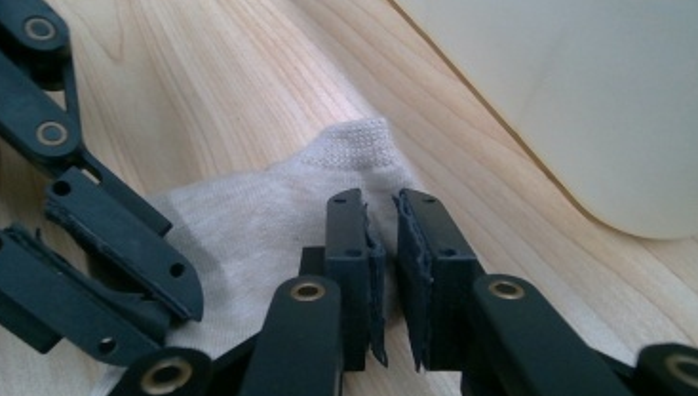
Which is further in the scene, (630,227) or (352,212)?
(630,227)

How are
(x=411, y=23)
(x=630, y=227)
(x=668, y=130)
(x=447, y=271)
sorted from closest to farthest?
(x=447, y=271)
(x=668, y=130)
(x=630, y=227)
(x=411, y=23)

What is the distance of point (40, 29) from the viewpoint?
0.083m

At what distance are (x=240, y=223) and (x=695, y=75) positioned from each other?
0.338 ft

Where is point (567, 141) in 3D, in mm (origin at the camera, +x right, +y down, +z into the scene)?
(65, -17, 123)

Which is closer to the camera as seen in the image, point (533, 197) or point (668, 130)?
point (668, 130)

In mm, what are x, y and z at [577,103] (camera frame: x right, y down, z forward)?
(62, -26, 113)

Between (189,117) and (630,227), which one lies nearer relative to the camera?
(630,227)

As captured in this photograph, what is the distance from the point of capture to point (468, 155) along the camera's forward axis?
0.475ft

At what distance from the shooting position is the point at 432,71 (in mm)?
165

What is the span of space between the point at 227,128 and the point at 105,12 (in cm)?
9.3

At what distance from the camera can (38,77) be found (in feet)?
0.285

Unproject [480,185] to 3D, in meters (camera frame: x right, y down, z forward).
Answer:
(0.044, -0.004, 0.139)

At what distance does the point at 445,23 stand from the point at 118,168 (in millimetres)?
128

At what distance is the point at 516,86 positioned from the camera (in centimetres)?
13.3

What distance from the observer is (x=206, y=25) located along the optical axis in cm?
17.9

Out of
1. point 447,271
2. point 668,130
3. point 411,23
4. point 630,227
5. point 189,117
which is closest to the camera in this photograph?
point 447,271

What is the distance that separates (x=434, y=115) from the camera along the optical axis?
0.504ft

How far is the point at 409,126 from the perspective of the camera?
151 mm

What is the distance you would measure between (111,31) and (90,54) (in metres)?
0.015

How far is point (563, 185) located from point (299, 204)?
0.089 metres

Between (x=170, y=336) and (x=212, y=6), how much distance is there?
0.151 m

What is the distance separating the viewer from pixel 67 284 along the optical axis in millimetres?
78
